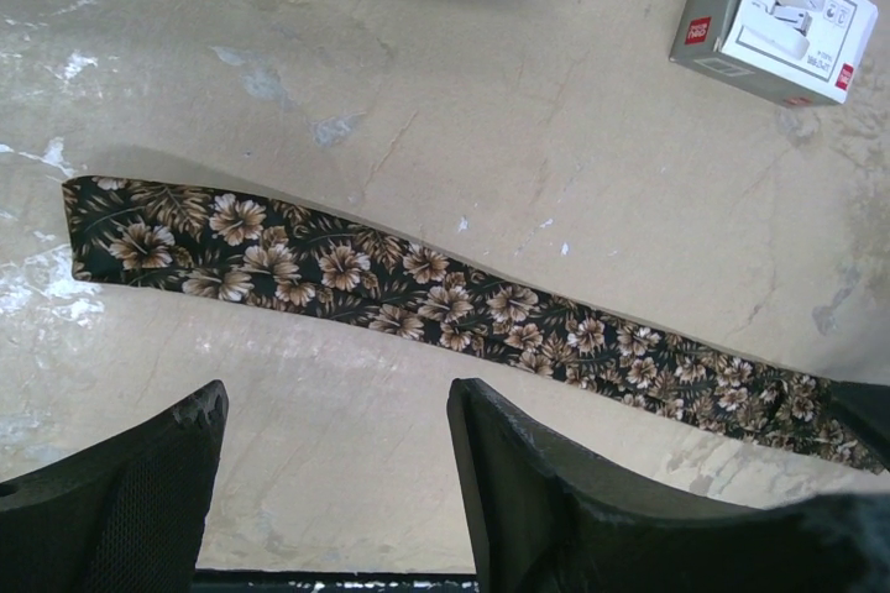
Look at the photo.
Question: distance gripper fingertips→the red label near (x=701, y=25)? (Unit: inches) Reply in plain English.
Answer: From the end effector fingertips to the red label near (x=701, y=25) it is 11.3 in.

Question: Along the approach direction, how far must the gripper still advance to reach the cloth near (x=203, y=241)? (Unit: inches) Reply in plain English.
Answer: Ignoring sideways offset, the cloth is ahead of the fingertips along the gripper's axis by 3.8 in.

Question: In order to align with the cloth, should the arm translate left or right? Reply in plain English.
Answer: To line up with the cloth, the gripper must shift left.

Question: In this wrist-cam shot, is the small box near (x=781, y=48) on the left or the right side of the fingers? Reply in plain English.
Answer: The lateral correction needed for the small box is to the right.

